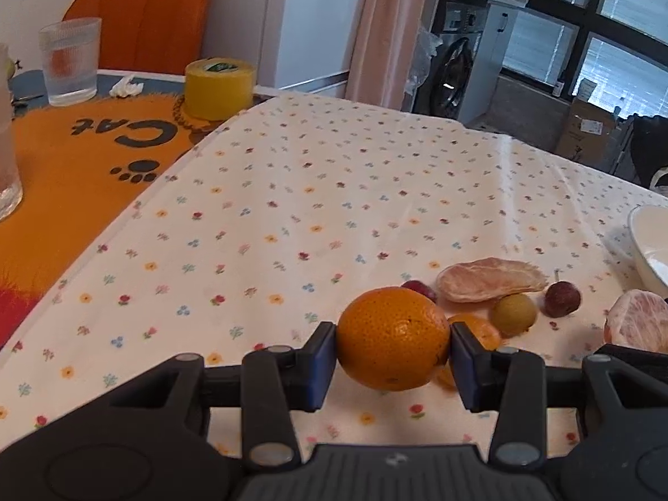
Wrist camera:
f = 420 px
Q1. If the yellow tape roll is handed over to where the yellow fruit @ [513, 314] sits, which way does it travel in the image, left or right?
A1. right

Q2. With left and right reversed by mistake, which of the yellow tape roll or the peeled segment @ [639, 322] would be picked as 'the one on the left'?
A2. the peeled segment

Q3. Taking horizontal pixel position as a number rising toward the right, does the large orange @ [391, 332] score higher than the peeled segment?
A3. no

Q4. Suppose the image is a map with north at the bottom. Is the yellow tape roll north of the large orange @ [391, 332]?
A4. no

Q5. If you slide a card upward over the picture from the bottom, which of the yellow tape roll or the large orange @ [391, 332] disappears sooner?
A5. the large orange

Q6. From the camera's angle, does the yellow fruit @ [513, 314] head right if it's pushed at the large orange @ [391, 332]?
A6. no

